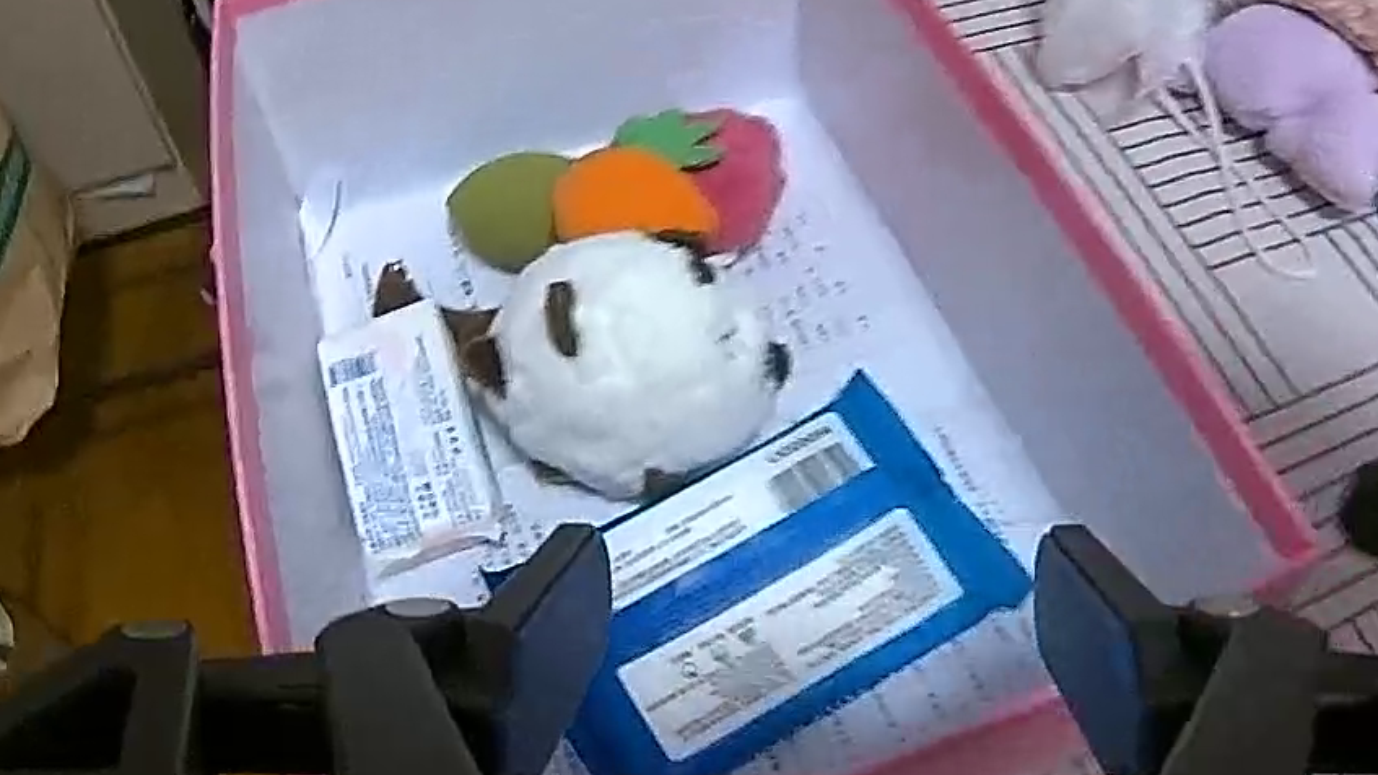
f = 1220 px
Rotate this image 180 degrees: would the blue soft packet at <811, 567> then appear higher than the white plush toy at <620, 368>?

yes

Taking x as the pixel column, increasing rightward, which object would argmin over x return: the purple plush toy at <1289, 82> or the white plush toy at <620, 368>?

the white plush toy

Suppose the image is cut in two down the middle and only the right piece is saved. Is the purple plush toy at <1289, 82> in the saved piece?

yes

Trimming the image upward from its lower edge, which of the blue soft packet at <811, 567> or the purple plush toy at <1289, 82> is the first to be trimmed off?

the blue soft packet

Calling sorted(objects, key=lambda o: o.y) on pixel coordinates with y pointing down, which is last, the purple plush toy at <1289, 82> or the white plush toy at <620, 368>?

the white plush toy

